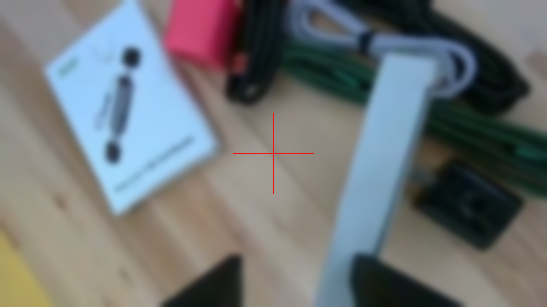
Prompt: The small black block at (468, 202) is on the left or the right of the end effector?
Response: right

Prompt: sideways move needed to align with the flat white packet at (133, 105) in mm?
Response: 99 left

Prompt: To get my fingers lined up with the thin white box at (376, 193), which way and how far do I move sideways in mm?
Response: 24 right

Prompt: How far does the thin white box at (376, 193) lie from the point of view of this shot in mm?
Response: 115

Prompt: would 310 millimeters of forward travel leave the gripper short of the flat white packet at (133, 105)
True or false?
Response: False

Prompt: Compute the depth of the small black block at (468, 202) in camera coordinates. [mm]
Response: 176

